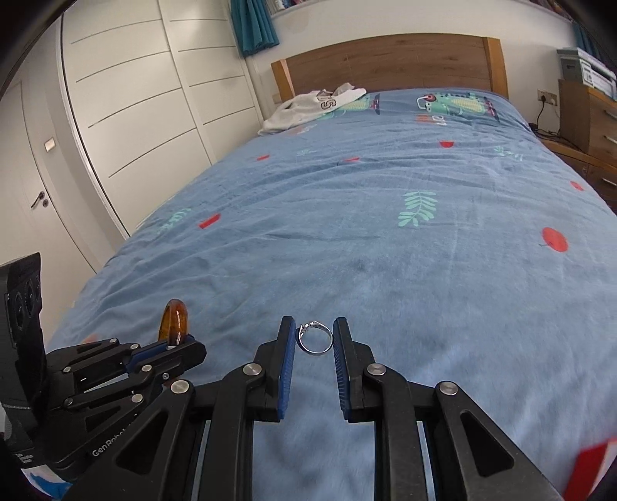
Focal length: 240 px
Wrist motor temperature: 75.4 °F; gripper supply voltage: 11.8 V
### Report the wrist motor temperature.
The wrist motor temperature is 75.4 °F.

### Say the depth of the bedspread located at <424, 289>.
approx. 0.19 m

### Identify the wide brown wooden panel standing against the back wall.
It is the headboard of a bed.

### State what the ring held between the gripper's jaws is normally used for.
Wearing on a finger

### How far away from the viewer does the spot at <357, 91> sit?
approx. 1.00 m

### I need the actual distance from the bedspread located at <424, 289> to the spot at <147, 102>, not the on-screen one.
approx. 1.45 m

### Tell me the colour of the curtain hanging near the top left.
The curtain is teal.

